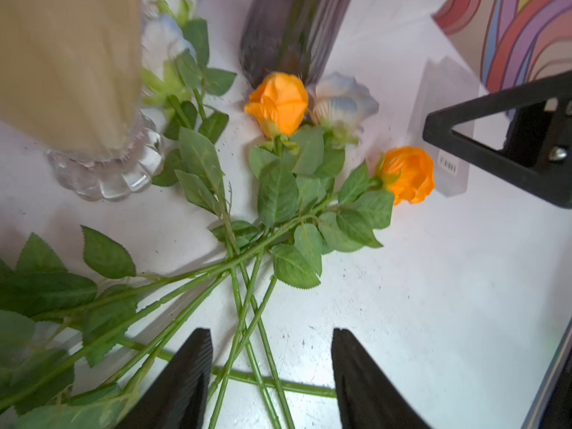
**For the TCP to reach the soft orange rose at (277,105), what translation is needed in the TCP frame?
(A) right by 0.008 meters; up by 0.056 meters; forward by 0.200 meters (B) right by 0.008 meters; down by 0.056 meters; forward by 0.200 meters**
A

